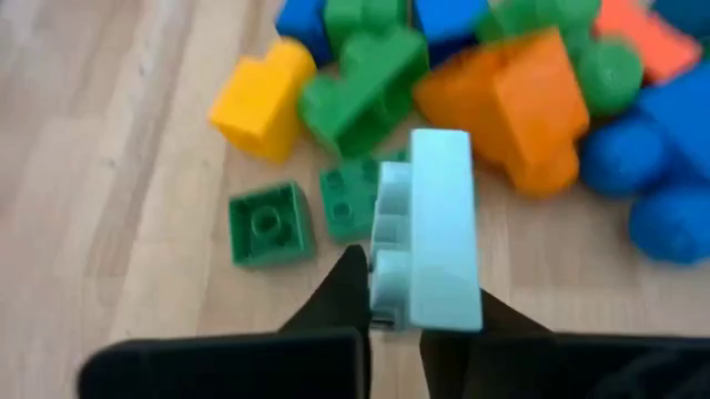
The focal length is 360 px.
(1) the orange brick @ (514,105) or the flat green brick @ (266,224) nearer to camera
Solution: the orange brick
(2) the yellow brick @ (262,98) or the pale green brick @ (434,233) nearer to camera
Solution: the pale green brick
